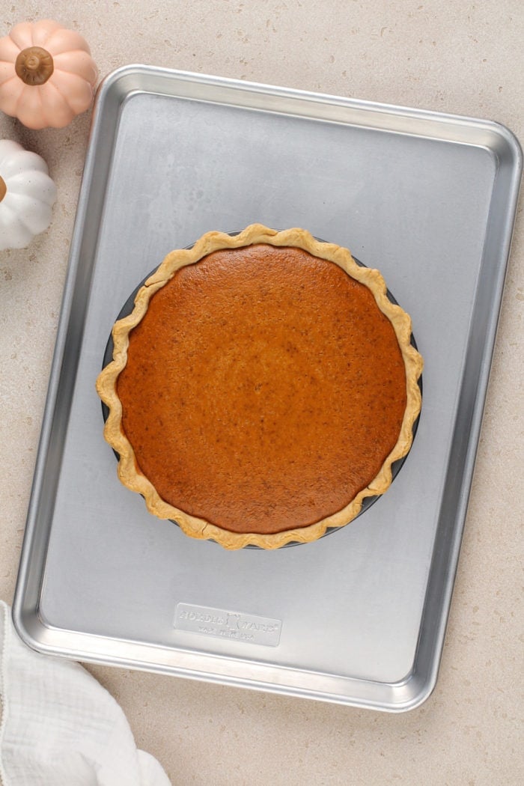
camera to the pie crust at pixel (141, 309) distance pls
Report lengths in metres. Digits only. 0.714
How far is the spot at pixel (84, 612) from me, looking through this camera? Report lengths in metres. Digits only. 0.802
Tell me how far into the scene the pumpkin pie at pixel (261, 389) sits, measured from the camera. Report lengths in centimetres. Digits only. 71.1
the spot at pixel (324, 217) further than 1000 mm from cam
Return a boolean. False
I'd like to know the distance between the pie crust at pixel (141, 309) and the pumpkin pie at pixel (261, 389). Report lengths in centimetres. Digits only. 10.8
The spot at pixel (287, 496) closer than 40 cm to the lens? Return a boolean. False
